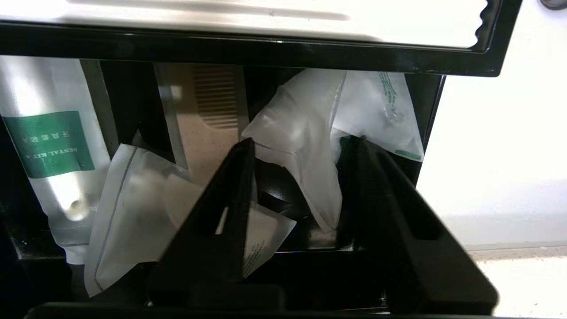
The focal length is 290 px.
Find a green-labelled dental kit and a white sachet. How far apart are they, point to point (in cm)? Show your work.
Green-labelled dental kit: at (53, 146), depth ≈ 12.6 cm
White sachet: at (296, 150), depth ≈ 13.7 cm
Difference in the image plane ≈ 10.6 cm
Depth difference = 13.7 - 12.6 = 1.1 cm
Straight-line distance = √(difference in the image plane² + depth difference²) = √(10.6² + 1.1²) = 10.7 cm
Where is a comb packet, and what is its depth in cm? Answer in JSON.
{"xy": [208, 115], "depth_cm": 13.5}
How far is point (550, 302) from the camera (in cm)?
24.6
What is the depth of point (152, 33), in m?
0.080
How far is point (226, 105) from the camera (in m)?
0.134
